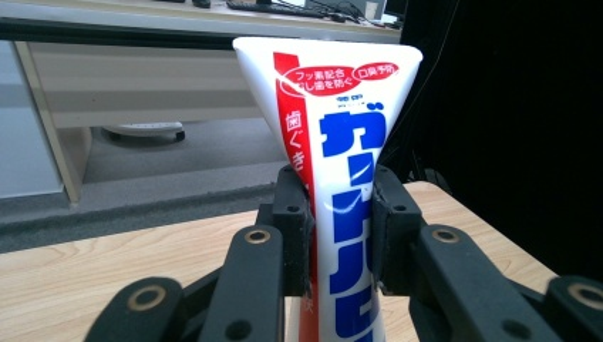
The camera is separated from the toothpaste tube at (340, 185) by 8.8 centimeters.
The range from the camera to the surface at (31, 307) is 25.6 centimeters.
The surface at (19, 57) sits 96.2 centimeters from the camera.
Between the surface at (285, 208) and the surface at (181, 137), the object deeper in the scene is the surface at (181, 137).
